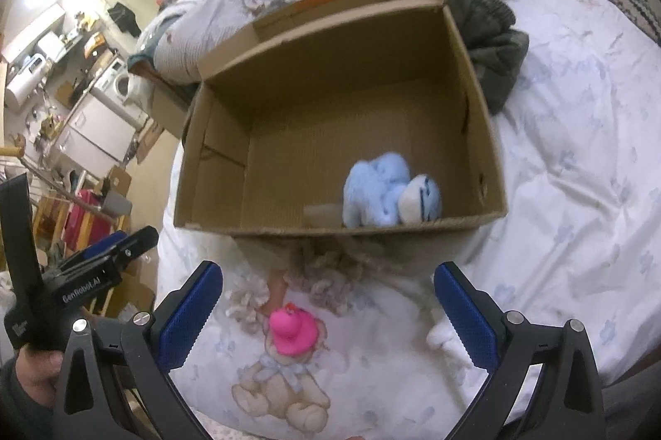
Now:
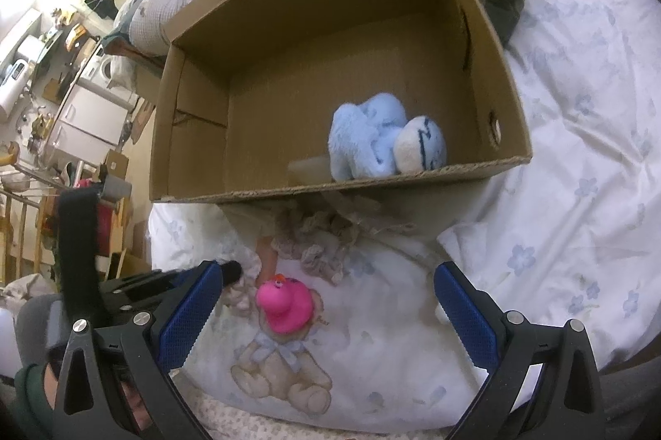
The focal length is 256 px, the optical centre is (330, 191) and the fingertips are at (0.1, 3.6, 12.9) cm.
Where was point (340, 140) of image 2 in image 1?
[355, 193]
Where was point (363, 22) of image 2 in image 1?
[377, 84]
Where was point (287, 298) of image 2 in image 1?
[295, 324]
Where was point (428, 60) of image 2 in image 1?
[431, 124]
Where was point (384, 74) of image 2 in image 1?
[392, 134]
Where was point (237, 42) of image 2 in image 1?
[264, 89]
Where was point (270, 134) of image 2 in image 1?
[288, 179]
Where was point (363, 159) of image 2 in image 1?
[373, 210]
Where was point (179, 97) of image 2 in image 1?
[207, 133]
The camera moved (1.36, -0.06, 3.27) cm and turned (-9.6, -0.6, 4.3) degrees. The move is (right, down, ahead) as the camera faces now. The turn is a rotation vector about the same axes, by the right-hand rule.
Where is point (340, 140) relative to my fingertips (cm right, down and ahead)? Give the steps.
In image 1: (355, 193)
Lens distortion: small
Corrected for the turn = (355, 193) rotated by (9.6, 0.6, -4.3) degrees = (357, 148)
Shift in x = 357 − 340 = 17 px
Pixels from centre = 357 − 330 = 27 px
Depth = (focal length × move right − pixels from centre × move ahead) ÷ shift = (256 × 1.36 − 27 × 3.27) ÷ 17 = (348.16 − 88.29) ÷ 17 = 259.87 ÷ 17 = 15.3 cm
Right of the camera = (x − centre x) × depth ÷ focal length = (340 − 330) × 15.3 ÷ 256 = 0.6 cm
Down from the camera = (y − centre y) × depth ÷ focal length = (140 − 191) × 15.3 ÷ 256 = -3.0 cm
Offset = (right, down, depth) − fingertips = (0.6, -3.0, 15.3) − (0.1, 3.6, 12.9) = (0.5, -6.6, 2.4) cm
Would the fingertips close on that exact spot? no
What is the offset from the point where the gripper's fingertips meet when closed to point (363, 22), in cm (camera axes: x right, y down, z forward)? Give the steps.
In image 1: (377, 84)
Lens distortion: too large to triangulate
Depth ≈ 22.2 cm
Right of the camera ≈ 3.4 cm
Down from the camera ≈ -17.6 cm
Offset = (right, down, depth) − fingertips = (3.4, -17.6, 22.2) − (0.1, 3.6, 12.9) = (3.3, -21.2, 9.3) cm
Would the fingertips close on that exact spot? no
